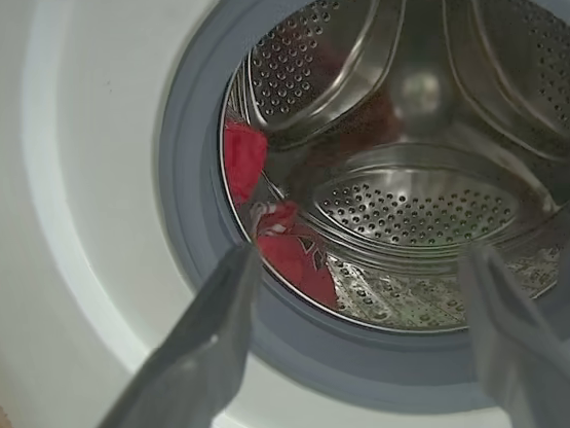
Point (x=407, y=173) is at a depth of 72.4 cm.
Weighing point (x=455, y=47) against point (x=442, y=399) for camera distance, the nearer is point (x=442, y=399).
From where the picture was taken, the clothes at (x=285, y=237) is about 59.8 cm away.
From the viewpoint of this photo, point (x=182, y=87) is 33.3 cm away.
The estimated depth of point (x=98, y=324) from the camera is 41.5 cm.
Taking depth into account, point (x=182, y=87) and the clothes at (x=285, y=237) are 29.2 cm apart.
